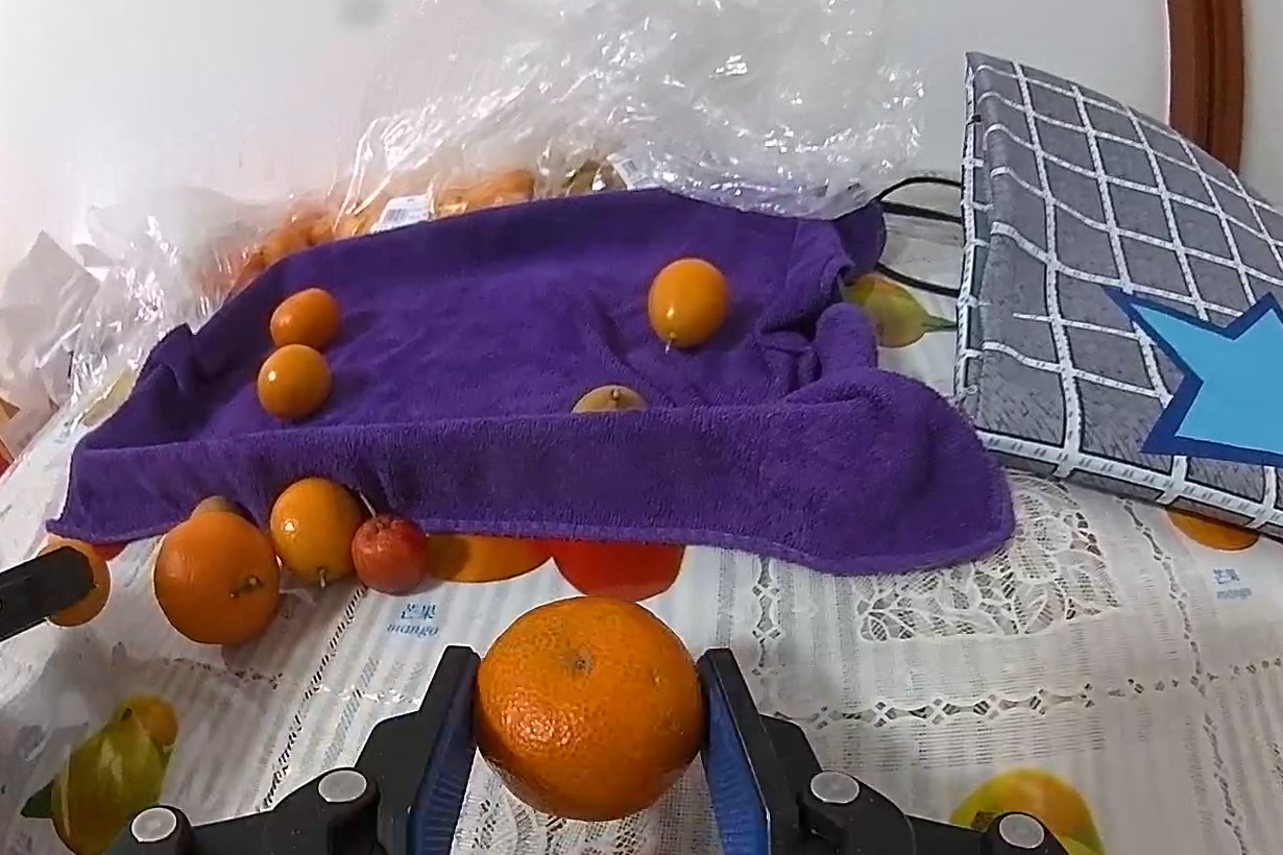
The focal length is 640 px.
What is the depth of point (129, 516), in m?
0.239
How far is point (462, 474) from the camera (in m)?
0.187
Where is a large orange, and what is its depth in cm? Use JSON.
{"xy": [589, 702], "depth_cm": 9.4}
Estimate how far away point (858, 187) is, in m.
0.242
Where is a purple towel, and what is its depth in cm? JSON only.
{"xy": [775, 438], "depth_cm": 15.5}
